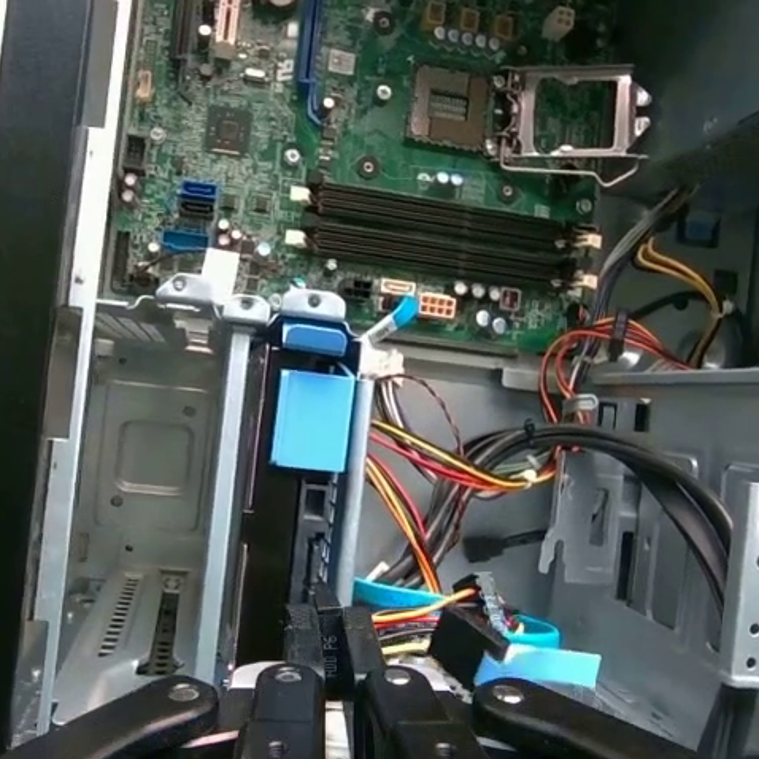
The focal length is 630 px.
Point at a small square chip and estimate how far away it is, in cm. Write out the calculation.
Pixel: (229, 126)
Opposite edges: (226, 153), (230, 108)
Apparent size = √((230 − 226)² + (153 − 108)²) = 45 px
Real size ≈ 2.2 cm
Distance from the camera = focal length × real size / apparent size = 630 × 2.2 / 45 = 30.8 cm
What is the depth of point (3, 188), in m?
0.143
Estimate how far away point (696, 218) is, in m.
0.348
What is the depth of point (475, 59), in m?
0.321
